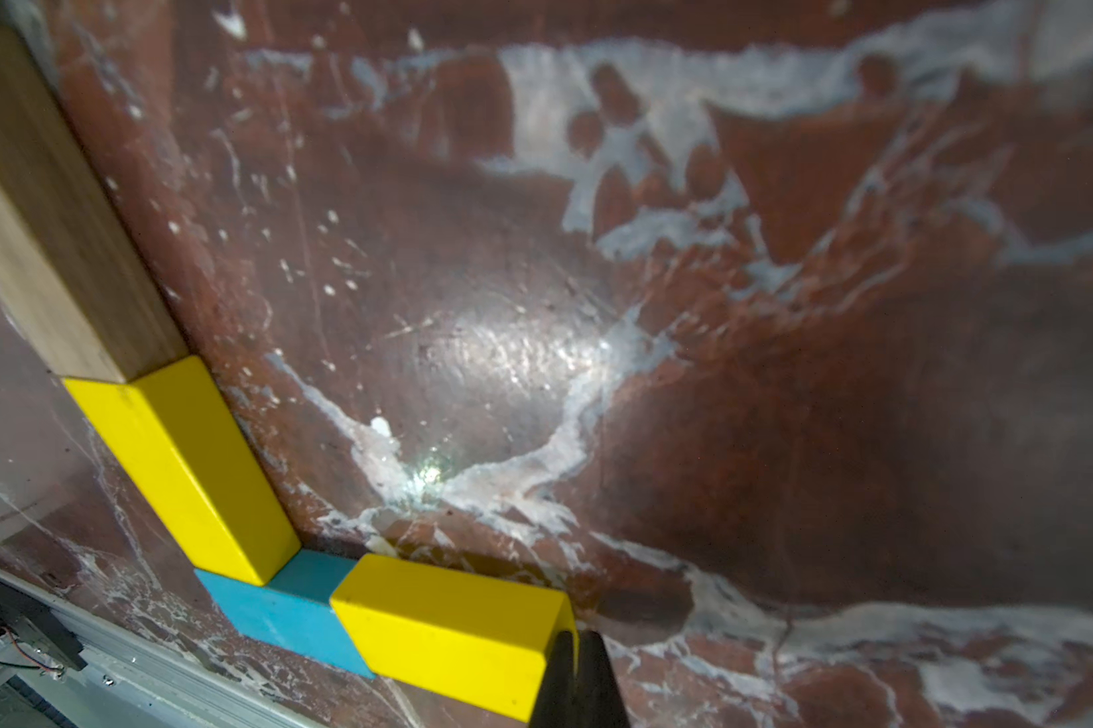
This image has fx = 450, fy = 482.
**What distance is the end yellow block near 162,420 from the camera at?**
I'd say 10.1cm.

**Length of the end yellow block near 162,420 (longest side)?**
5.9cm, roughly.

